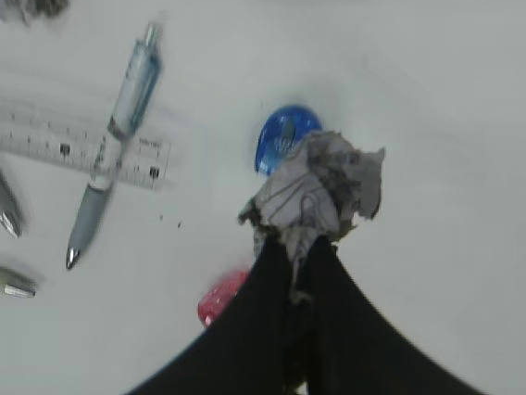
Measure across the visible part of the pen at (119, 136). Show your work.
Physical size ≈ 15.1 cm
Edges: (74, 264), (159, 26)
Size in pixels = sqrt((159 - 74)^2 + (264 - 26)^2) = 253 px
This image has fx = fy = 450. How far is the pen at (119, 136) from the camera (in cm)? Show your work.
Depth = focal length * physical size / size in pixels = 450 * 15.1 / 253 = 26.9 cm
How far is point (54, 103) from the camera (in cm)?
25.9
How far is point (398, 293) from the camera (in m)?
0.282
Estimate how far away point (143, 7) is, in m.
0.245
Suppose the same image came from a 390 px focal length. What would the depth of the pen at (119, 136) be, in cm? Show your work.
Depth = focal length * physical size / size in pixels = 390 * 15.1 / 253 = 23.3 cm
